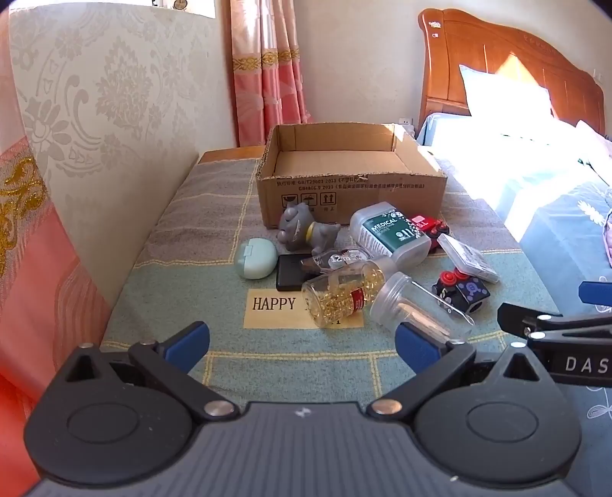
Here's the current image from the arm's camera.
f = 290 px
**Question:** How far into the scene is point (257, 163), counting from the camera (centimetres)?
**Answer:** Approximately 53.7 cm.

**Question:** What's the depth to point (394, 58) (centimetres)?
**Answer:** Approximately 123.3 cm.

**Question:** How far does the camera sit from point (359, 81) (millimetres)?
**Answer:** Approximately 1336 mm.

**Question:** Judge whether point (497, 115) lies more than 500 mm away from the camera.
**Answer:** Yes.

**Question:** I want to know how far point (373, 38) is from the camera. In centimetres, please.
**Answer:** Approximately 115.9 cm.

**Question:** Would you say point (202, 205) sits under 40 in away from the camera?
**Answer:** Yes.

